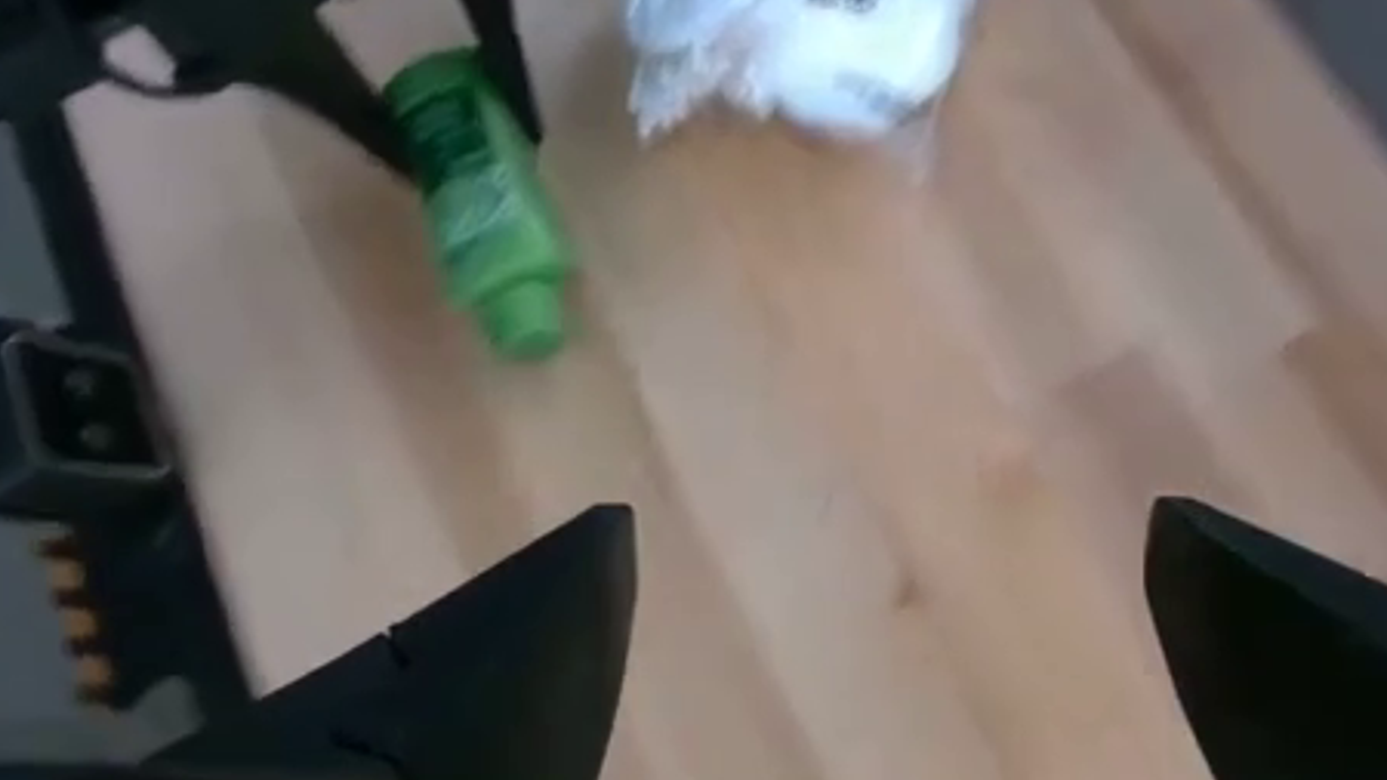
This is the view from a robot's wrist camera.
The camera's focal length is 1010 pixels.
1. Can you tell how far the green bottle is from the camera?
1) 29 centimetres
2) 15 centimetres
1
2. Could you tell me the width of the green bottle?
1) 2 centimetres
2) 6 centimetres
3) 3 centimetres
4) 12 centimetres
3
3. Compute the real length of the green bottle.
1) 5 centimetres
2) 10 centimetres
2
